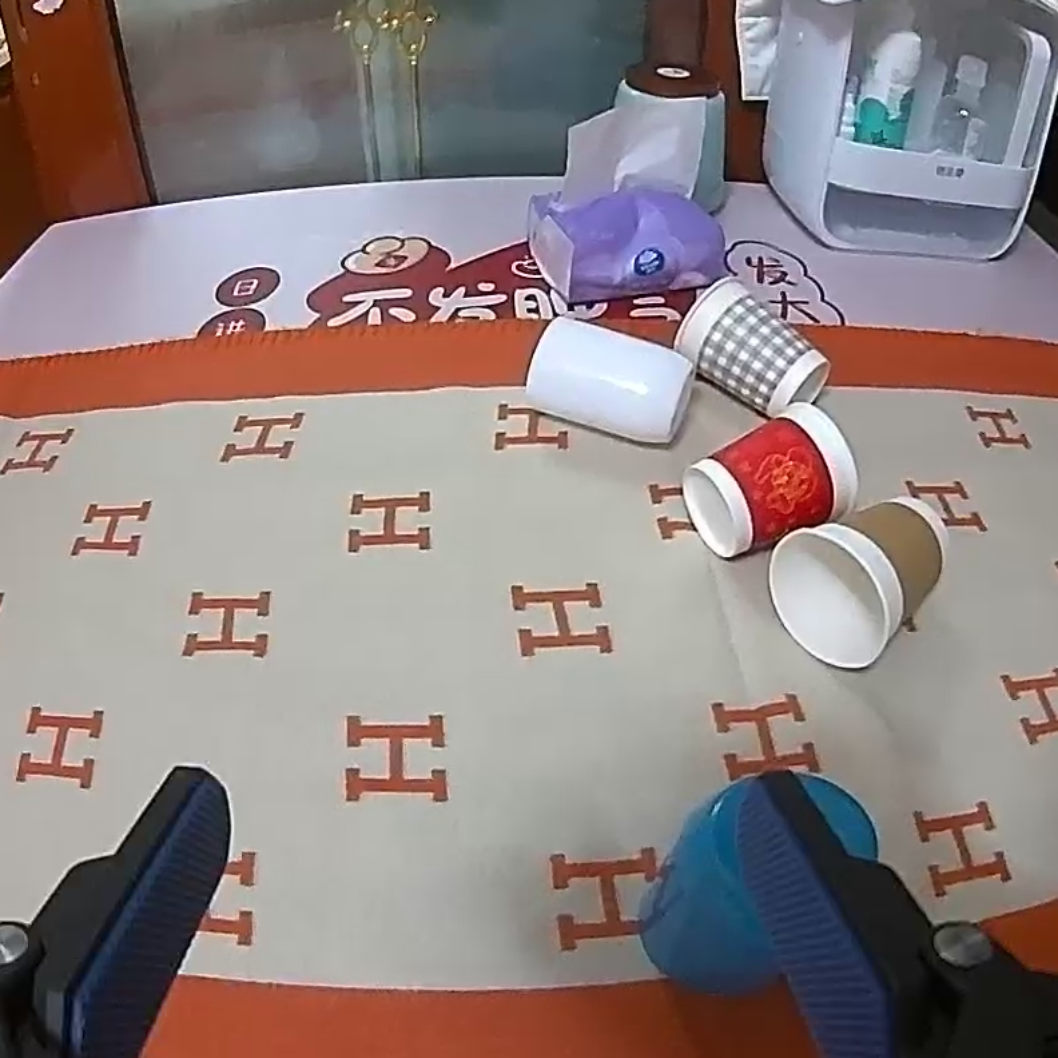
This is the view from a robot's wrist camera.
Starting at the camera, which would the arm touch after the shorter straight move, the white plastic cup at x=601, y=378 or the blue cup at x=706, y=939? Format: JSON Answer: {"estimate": "the blue cup"}
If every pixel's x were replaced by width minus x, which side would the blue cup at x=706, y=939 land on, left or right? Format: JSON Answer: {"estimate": "left"}
